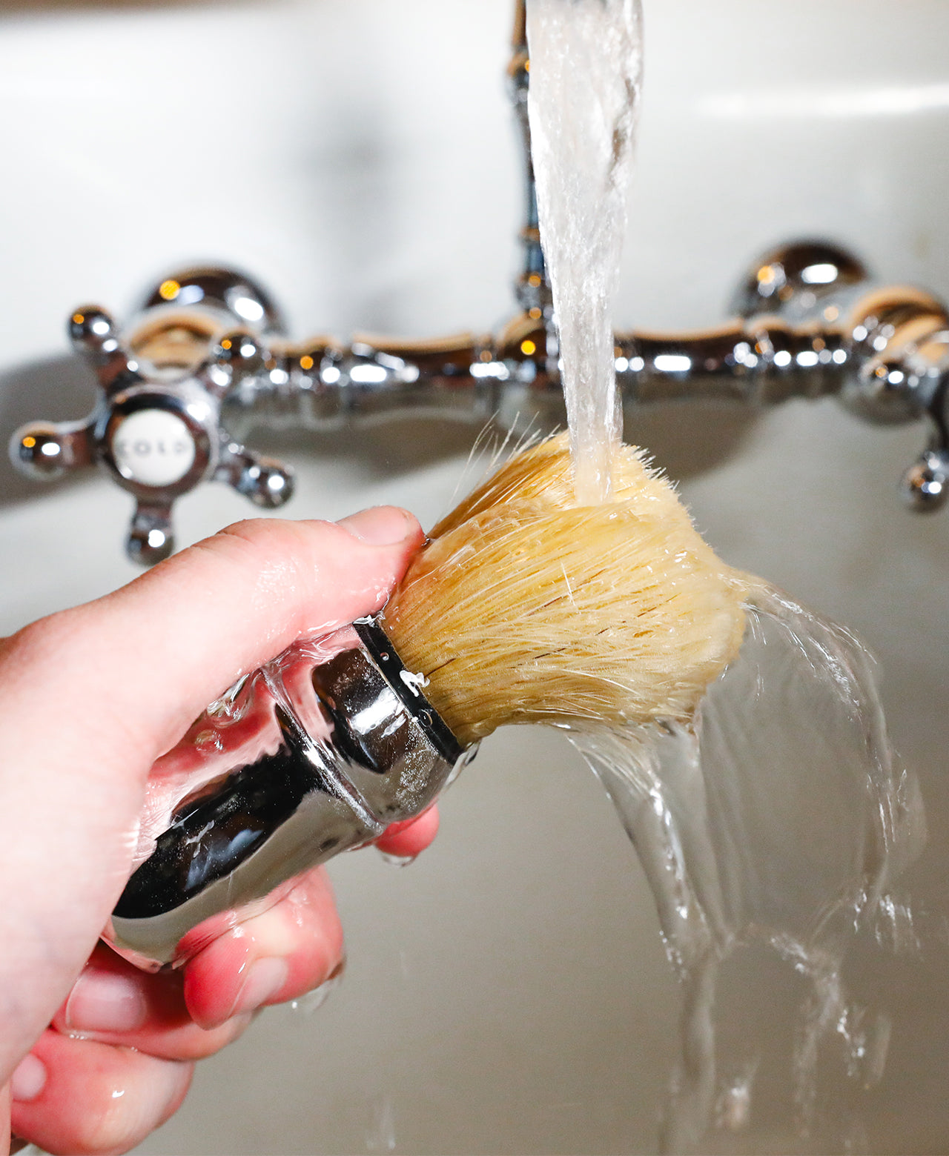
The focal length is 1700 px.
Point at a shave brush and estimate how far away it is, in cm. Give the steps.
Pixel: (434, 685)
Edge pixels: (105, 935), (688, 519)
Apparent size = √((688 − 105)² + (935 − 519)²) = 716 px
True size ≈ 11.5 cm
Distance from the camera = focal length × true size / apparent size = 1700 × 11.5 / 716 = 27.3 cm
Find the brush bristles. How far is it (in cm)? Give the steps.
Pixel: (564, 604)
Edge pixels: (388, 614), (744, 590)
Apparent size = √((744 − 388)² + (614 − 590)²) = 357 px
True size ≈ 5.8 cm
Distance from the camera = focal length × true size / apparent size = 1700 × 5.8 / 357 = 27.6 cm
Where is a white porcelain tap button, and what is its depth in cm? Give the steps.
Pixel: (153, 447)
Edge pixels: (113, 439), (193, 456)
Apparent size = √((193 − 113)² + (456 − 439)²) = 82 px
True size ≈ 1.7 cm
Distance from the camera = focal length × true size / apparent size = 1700 × 1.7 / 82 = 35.2 cm
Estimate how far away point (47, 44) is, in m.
0.365
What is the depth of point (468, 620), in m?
0.273
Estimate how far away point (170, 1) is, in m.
0.363
